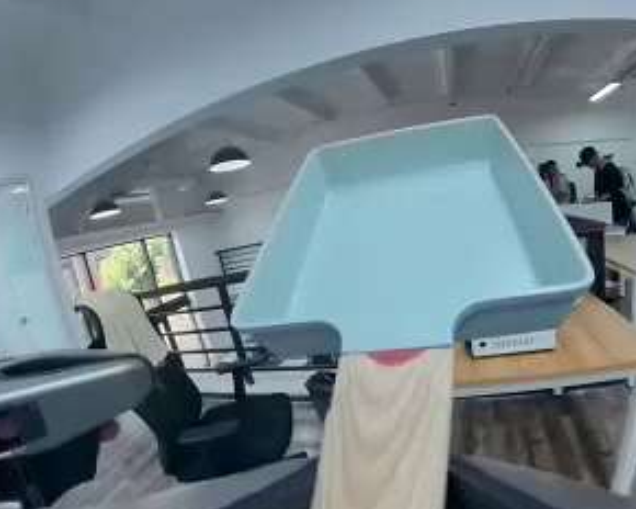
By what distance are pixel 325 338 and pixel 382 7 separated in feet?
6.866

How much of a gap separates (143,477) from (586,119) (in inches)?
336.66

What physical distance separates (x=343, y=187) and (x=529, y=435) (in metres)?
1.771

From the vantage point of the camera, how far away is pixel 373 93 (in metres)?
6.007

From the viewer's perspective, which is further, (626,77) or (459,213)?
(626,77)

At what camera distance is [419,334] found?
103 millimetres

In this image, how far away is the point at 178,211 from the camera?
680.7cm

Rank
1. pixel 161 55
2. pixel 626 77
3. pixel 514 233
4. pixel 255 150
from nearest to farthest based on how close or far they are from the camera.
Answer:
1. pixel 514 233
2. pixel 161 55
3. pixel 626 77
4. pixel 255 150

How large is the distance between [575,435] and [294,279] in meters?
1.826

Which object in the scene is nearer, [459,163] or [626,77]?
[459,163]

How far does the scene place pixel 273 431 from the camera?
1301mm

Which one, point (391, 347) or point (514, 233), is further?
point (514, 233)

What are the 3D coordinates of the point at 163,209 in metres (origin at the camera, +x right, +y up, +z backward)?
(-2.957, 0.876, -6.330)

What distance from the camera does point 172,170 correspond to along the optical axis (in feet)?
21.930

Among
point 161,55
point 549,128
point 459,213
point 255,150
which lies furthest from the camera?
point 255,150

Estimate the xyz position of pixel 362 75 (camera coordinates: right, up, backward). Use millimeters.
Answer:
(645, 2989, -5225)

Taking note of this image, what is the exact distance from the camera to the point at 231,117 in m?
5.932

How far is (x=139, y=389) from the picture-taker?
17.4 centimetres

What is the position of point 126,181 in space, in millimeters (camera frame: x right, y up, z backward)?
(-3553, 1374, -5964)

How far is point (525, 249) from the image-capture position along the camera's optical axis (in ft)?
0.460

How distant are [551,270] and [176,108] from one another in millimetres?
2593

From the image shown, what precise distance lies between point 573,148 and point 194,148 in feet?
25.394

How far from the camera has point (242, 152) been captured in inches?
159.71
